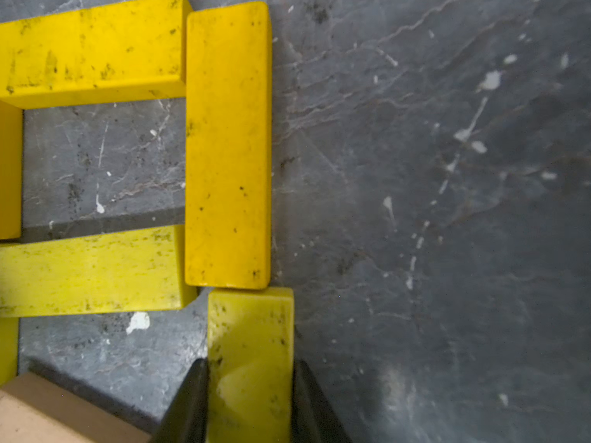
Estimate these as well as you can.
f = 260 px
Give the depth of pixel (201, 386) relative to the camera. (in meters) 0.076 m
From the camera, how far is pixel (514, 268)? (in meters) 0.095 m
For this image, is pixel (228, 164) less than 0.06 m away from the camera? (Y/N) N
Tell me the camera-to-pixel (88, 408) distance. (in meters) 0.100 m
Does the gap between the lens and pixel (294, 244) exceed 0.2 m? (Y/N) N
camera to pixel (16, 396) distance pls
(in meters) 0.093 m
